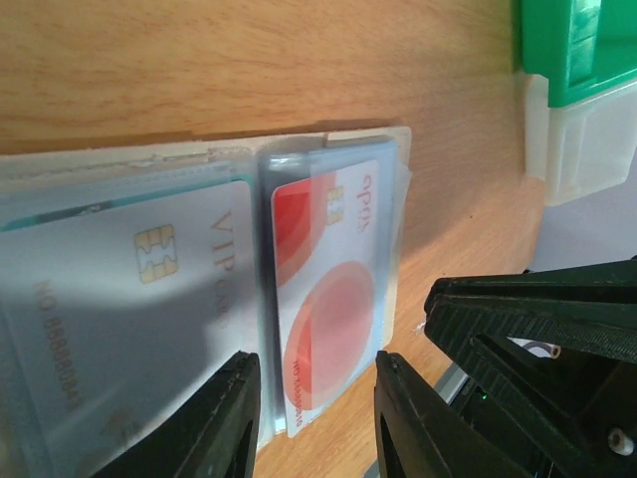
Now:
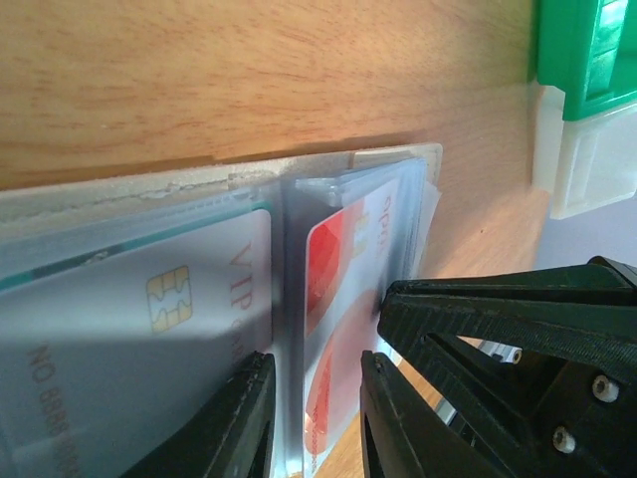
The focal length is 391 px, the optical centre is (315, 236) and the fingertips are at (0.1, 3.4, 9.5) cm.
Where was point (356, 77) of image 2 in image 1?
[327, 64]
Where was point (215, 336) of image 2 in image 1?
[201, 294]
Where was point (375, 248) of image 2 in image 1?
[356, 222]
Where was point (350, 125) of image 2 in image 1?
[323, 109]
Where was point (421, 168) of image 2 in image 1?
[393, 149]
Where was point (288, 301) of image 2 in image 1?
[267, 264]
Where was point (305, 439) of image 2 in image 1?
[286, 389]
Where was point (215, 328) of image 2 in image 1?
[200, 286]
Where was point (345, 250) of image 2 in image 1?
[318, 216]
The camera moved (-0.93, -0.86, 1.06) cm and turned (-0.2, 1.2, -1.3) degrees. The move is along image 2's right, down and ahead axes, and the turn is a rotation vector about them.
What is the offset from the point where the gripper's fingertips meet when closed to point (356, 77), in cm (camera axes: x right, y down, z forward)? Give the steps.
Same point in image 1: (327, 64)
Lens distortion: small
Corrected for the turn = (327, 64) rotated by (0.2, -1.2, 1.3) degrees = (323, 63)
Disparity in x = 323 − 356 = -33 px
Pixels from centre = 323 − 315 = 8 px
Depth = (focal length × move right − pixels from centre × move ahead) ÷ disparity = (391 × (-0.93) − 8 × 1.06) ÷ (-33) = (-363.63 − 8.48) ÷ (-33) = -372.11 ÷ (-33) = 11.3 cm
Right of the camera = (x − centre x) × depth ÷ focal length = (356 − 315) × 11.3 ÷ 391 = 1.2 cm
Down from the camera = (y − centre y) × depth ÷ focal length = (77 − 236) × 11.3 ÷ 391 = -4.6 cm
Offset = (right, down, depth) − fingertips = (1.2, -4.6, 11.3) − (0.1, 3.4, 9.5) = (1.1, -8.0, 1.8) cm
Between the fingers? no
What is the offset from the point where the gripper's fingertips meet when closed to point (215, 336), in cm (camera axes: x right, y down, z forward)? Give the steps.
Same point in image 1: (201, 294)
Lens distortion: small
Corrected for the turn = (201, 294) rotated by (0.2, -1.2, 1.3) degrees = (191, 290)
Disparity in y = 290 − 336 = -46 px
Pixels from centre = 290 − 236 = 54 px
Depth = (focal length × move down − pixels from centre × move ahead) ÷ disparity = (391 × (-0.86) − 54 × 1.06) ÷ (-46) = (-336.26 − 57.24) ÷ (-46) = -393.5 ÷ (-46) = 8.6 cm
Right of the camera = (x − centre x) × depth ÷ focal length = (215 − 315) × 8.6 ÷ 391 = -2.2 cm
Down from the camera = (y − centre y) × depth ÷ focal length = (336 − 236) × 8.6 ÷ 391 = 2.2 cm
Offset = (right, down, depth) − fingertips = (-2.2, 2.2, 8.6) − (0.1, 3.4, 9.5) = (-2.3, -1.2, -0.9) cm
Between the fingers? maybe
